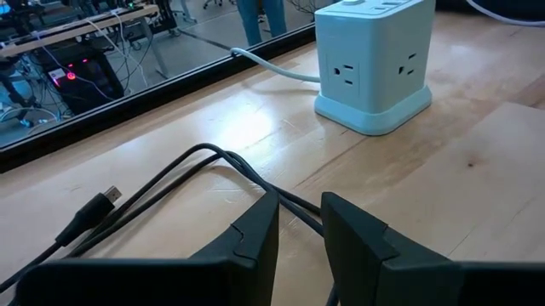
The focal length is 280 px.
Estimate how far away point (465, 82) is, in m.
0.256
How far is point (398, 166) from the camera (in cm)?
18.8
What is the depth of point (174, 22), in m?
3.936
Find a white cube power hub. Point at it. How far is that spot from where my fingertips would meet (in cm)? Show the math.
Where the fingertips would meet: pixel (299, 203), depth ≈ 11.0 cm
White cube power hub: pixel (375, 64), depth ≈ 19.2 cm
Forward = object depth - fingertip depth = 19.2 - 11.0 = 8.2 cm
Right of the fingertips ≈ 6.1 cm
Down from the fingertips ≈ -8.2 cm
Total distance = sqrt(forward^2 + right^2 + down^2) = sqrt(8.2^2 + 6.1^2 + (-8.2)^2) = 13.1 cm
